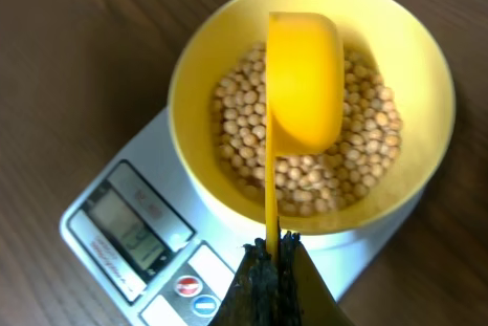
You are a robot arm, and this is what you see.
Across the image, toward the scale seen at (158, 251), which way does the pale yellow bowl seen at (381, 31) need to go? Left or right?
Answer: Left
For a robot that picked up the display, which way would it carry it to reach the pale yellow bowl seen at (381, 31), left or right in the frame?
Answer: Right
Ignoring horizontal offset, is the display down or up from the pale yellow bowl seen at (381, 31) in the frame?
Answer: Down
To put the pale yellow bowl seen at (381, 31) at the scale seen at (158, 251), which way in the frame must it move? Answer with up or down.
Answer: Down
